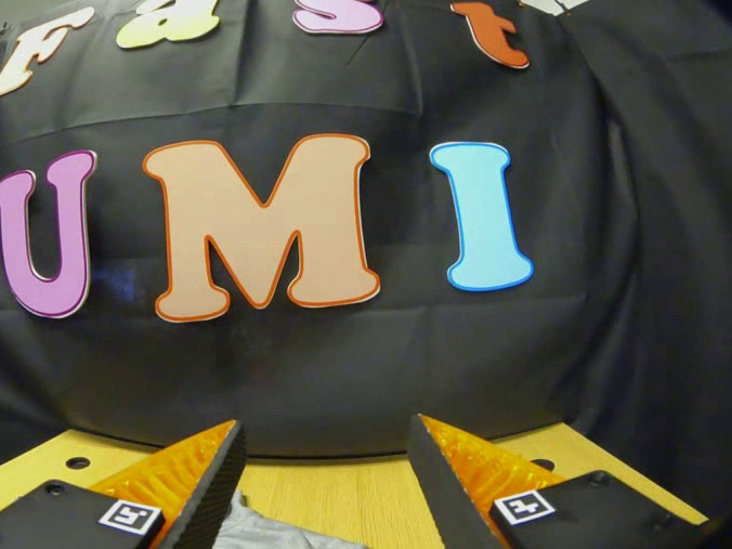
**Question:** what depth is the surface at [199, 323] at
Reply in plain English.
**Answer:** That's 48.2 cm.

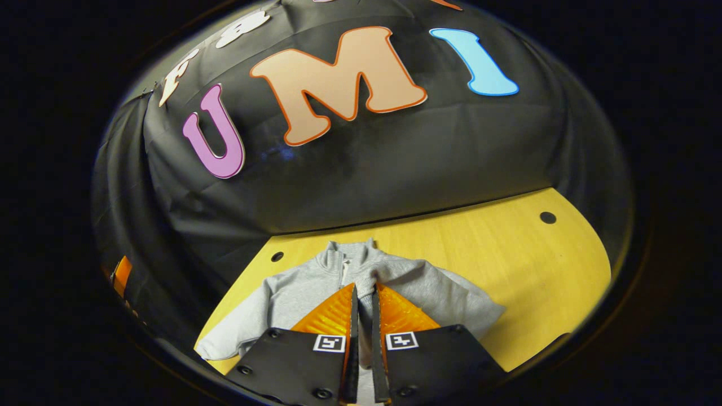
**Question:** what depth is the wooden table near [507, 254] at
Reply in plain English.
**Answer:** That's 29.0 cm.

